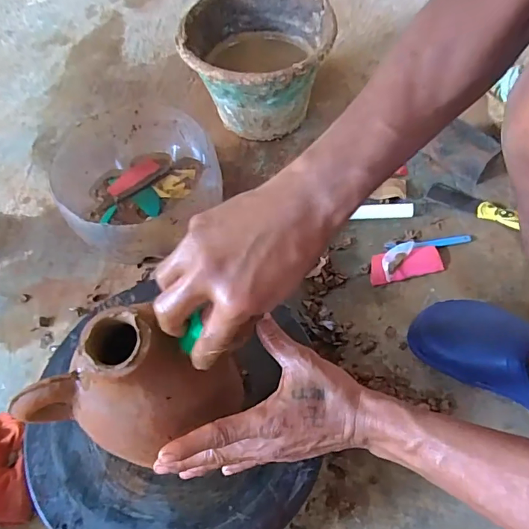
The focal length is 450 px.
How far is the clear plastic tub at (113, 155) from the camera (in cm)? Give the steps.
Opposite edges: (49, 184), (222, 184)
Actual size ≈ 27.5 cm
Size in pixels = 222 − 49 = 173 px
Depth = focal length × actual size / size in pixels = 450 × 27.5 / 173 = 71.5 cm
